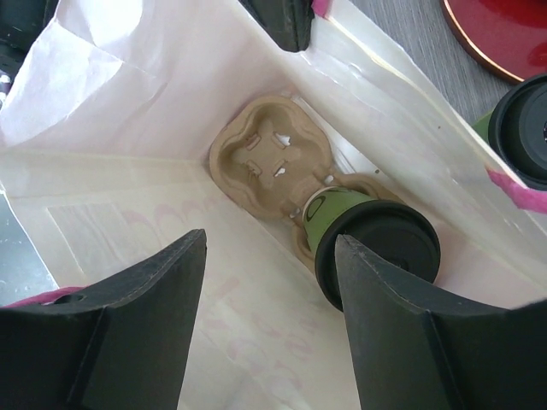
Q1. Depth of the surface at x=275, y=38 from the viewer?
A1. 11.9cm

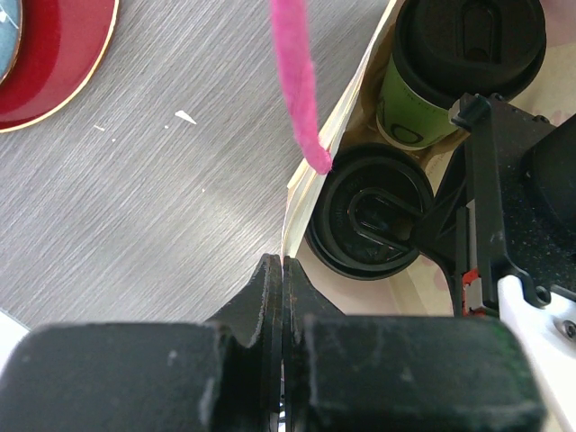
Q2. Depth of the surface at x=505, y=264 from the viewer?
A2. 9.9cm

